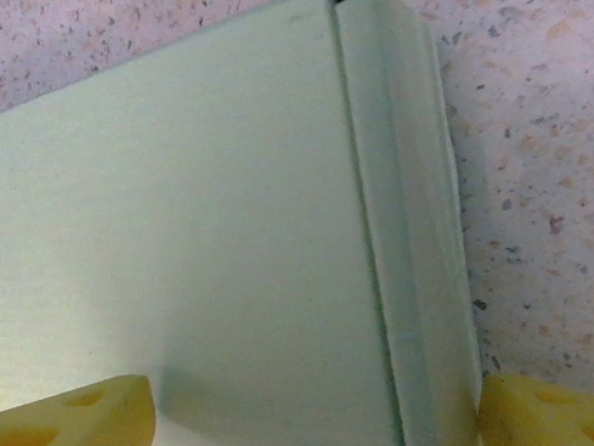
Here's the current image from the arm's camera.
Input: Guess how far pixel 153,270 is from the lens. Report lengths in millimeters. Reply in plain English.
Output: Pixel 153,270 is at a depth of 93 mm.
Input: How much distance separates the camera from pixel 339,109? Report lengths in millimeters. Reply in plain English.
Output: The camera is separated from pixel 339,109 by 67 mm.
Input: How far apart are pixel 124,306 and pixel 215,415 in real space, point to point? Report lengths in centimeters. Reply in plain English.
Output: The estimated distance from pixel 215,415 to pixel 124,306 is 2.9 cm.
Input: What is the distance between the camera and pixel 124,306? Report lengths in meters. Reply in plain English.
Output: Looking through the camera, pixel 124,306 is about 0.099 m away.
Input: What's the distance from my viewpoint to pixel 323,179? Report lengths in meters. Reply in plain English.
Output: Relative to the camera, pixel 323,179 sits at a depth of 0.070 m.
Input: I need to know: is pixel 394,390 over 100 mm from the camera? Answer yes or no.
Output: No
